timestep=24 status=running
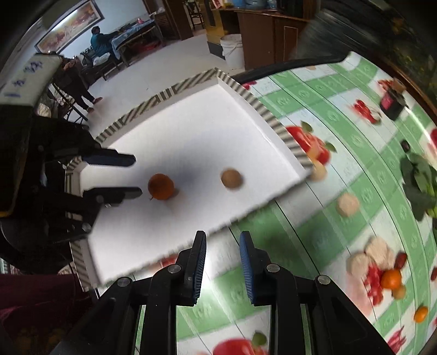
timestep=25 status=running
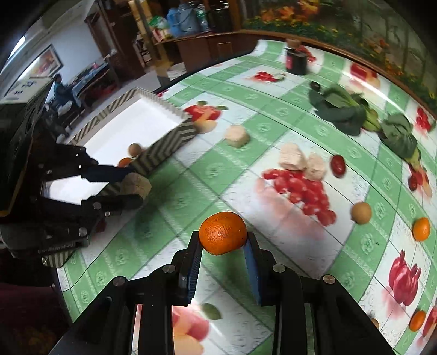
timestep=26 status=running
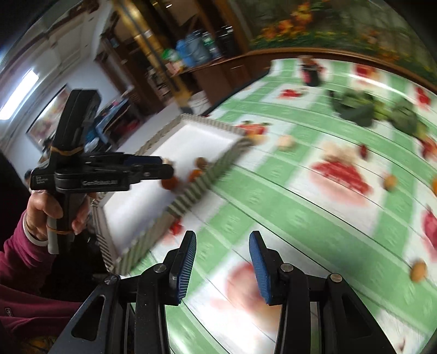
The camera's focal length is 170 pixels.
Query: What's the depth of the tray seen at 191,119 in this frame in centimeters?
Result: 38.2
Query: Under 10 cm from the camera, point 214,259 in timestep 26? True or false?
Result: false
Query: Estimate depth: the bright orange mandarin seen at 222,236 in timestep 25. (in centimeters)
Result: 10.3
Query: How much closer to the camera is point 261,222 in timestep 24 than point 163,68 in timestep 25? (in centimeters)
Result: 146.0
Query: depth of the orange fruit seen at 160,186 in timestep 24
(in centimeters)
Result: 18.1
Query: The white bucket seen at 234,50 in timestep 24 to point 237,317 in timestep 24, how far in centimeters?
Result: 191.8
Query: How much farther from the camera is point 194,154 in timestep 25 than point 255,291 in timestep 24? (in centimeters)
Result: 14.9
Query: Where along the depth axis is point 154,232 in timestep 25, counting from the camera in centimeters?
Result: 17.4
